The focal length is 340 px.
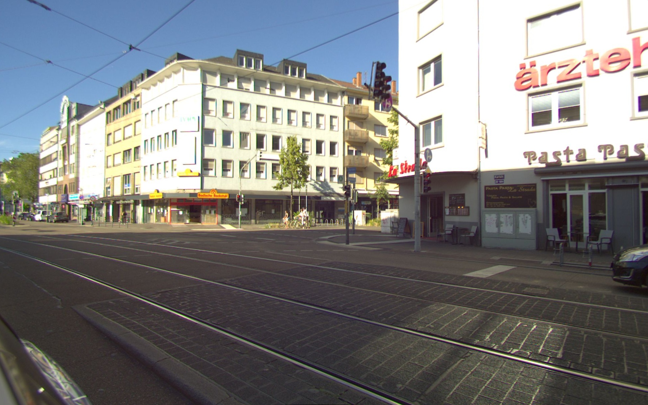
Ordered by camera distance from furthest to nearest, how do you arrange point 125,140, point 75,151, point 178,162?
1. point 75,151
2. point 125,140
3. point 178,162

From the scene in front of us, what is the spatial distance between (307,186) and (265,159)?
5.71 metres

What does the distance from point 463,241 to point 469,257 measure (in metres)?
3.98

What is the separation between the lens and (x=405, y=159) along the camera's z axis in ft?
64.5

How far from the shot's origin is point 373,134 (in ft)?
142

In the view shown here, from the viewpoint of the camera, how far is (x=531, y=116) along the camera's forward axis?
46.5 ft

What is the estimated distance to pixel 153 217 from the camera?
1504 inches

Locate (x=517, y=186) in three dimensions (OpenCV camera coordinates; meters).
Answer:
(8.39, -0.59, 14.25)

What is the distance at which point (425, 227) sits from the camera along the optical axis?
60.9 feet

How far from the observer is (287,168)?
35.0 metres

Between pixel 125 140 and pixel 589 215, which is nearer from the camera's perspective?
pixel 589 215

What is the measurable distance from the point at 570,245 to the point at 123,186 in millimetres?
48122

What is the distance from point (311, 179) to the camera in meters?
39.4

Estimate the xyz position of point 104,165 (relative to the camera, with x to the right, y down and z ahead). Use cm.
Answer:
(-3168, -513, 4977)

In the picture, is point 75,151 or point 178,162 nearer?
point 178,162

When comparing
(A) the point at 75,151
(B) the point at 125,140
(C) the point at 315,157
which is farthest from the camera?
(A) the point at 75,151

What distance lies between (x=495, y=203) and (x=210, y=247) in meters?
12.3

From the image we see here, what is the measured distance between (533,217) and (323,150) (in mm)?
28817

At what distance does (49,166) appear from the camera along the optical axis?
72.1 metres

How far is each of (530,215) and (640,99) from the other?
17.2 ft

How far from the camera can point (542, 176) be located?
13.6 meters

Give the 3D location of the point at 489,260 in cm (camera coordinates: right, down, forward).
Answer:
(568, 192, 1120)

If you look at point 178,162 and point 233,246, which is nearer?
point 233,246
